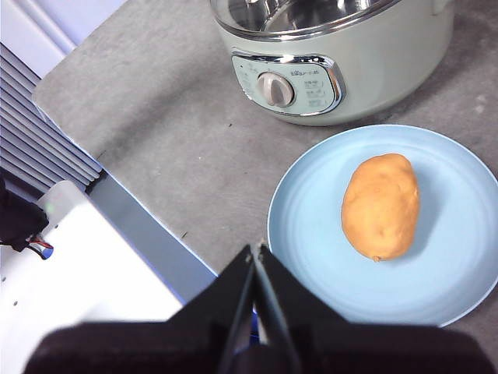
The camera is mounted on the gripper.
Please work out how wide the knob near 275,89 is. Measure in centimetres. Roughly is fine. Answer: about 4 centimeters
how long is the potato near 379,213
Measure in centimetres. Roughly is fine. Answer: about 9 centimeters
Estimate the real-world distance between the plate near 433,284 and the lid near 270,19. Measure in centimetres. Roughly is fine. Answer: about 32 centimeters
